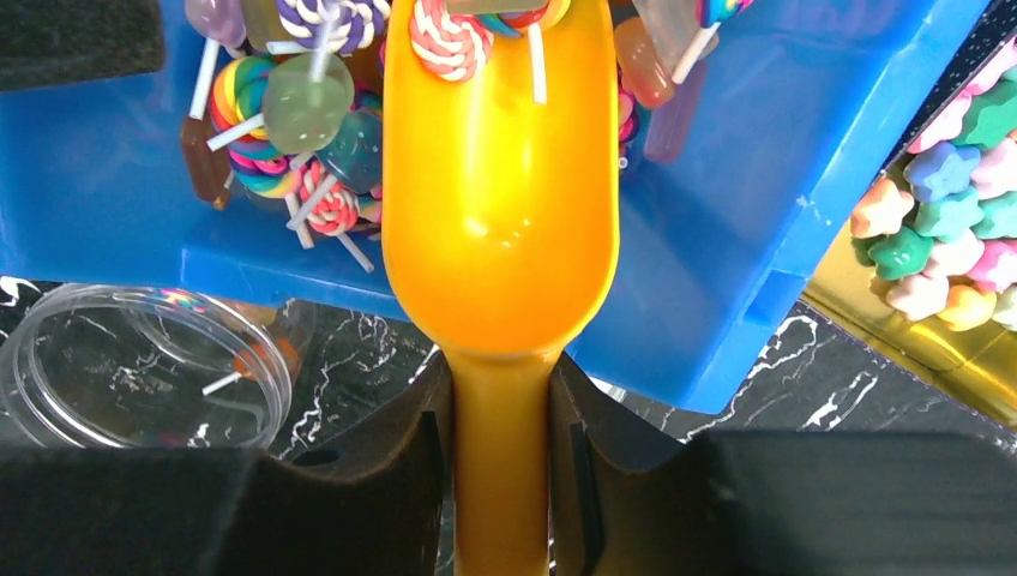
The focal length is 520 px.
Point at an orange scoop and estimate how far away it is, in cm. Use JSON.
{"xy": [498, 228], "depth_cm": 15.4}
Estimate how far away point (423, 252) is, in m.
0.14
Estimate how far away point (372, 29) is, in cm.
13.4
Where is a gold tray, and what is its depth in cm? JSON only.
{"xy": [888, 342], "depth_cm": 25.0}
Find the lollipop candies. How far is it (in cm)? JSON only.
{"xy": [300, 108], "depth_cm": 13.5}
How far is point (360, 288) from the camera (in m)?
0.16
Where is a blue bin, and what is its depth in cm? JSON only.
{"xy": [744, 181], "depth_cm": 11.1}
